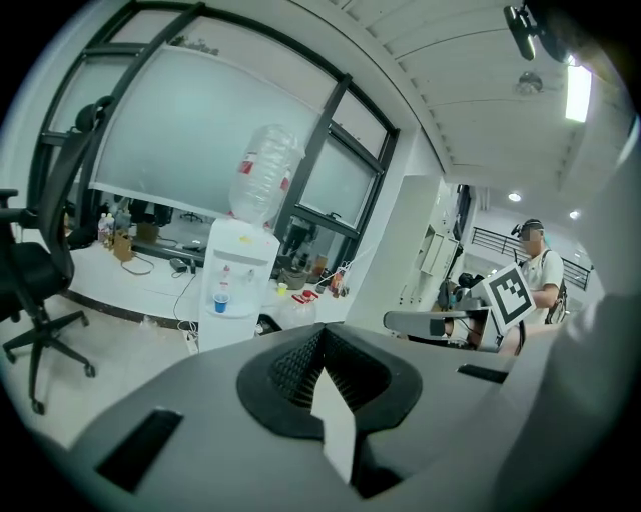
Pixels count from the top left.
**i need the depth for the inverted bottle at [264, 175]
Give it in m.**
approx. 0.59 m

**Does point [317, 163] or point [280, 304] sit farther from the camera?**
point [317, 163]

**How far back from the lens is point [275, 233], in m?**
approx. 1.23 m

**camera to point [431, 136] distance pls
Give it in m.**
approx. 1.54 m

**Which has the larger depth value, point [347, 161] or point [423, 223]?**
point [347, 161]

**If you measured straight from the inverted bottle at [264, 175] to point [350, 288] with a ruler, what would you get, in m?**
approx. 1.42 m

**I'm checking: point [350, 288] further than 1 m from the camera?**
yep

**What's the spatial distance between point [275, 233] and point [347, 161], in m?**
approx. 1.07 m

